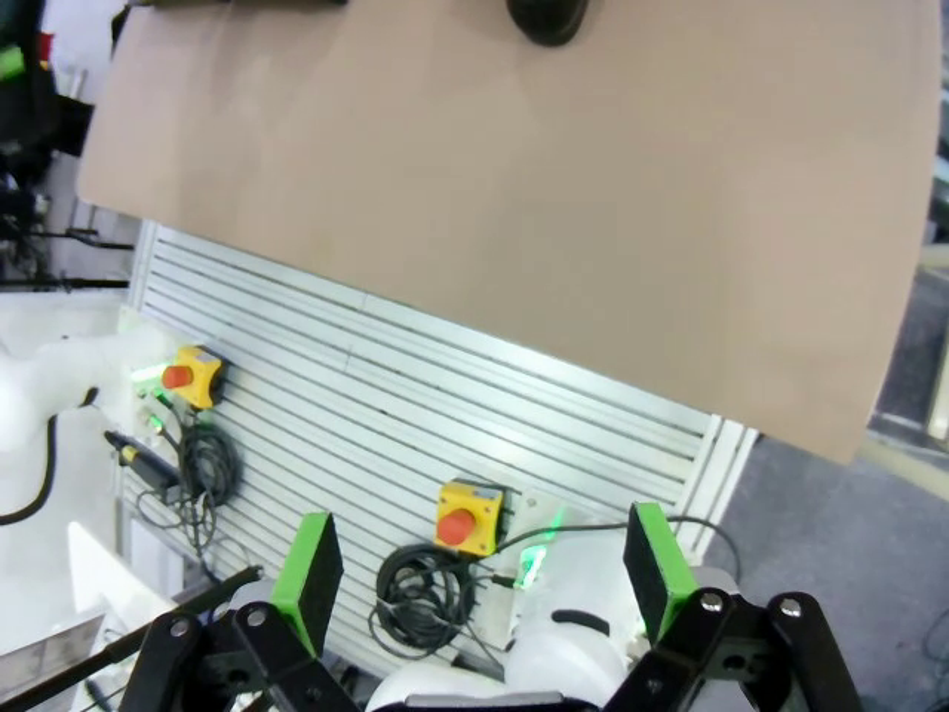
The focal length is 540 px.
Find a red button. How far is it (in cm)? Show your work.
Position in the image: (455, 525)
Endpoints: (442, 540), (469, 514)
Span in the image = √((469 - 442)² + (540 - 514)²) = 37 px
True span ≈ 4.5 cm
Distance = focal length · true span / span in the image = 540 · 4.5 / 37 = 65.7 cm
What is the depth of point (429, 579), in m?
0.711
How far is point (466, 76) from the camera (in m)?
0.504
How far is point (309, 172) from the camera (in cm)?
57.5
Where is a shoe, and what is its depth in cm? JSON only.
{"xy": [549, 22], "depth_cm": 42.7}
